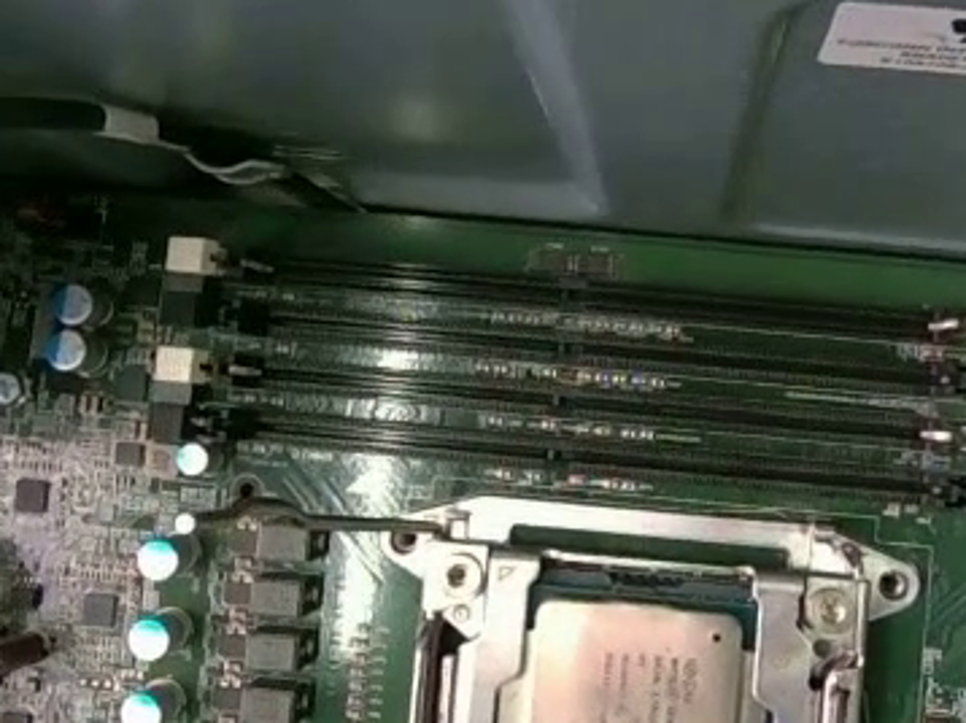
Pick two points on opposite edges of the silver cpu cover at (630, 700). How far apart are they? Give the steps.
True span ≈ 8.2 cm
Endpoints: (412, 682), (856, 720)
Span in pixels = √((856 - 412)² + (720 - 682)²) = 446 px
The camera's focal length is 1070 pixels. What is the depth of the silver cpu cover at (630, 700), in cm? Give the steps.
Depth = focal length · true span / span in pixels = 1070 · 8.2 / 446 = 19.7 cm
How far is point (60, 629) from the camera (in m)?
0.208
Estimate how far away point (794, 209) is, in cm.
18.1
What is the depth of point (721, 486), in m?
0.205
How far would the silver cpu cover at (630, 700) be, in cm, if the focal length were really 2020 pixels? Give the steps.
Depth = focal length · true span / span in pixels = 2020 · 8.2 / 446 = 37.1 cm
